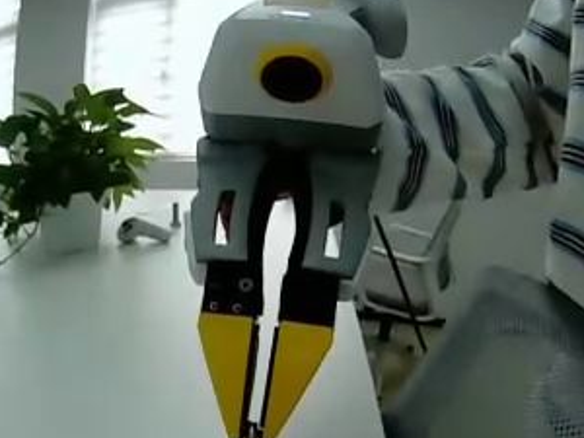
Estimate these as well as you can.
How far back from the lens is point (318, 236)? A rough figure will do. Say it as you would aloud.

seventeen centimetres

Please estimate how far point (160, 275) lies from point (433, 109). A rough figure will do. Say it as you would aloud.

fifty-three centimetres

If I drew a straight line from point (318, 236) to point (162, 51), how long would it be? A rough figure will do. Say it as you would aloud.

two hundred fifty-eight centimetres

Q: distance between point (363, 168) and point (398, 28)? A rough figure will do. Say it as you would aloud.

six centimetres

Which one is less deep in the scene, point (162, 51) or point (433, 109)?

point (433, 109)

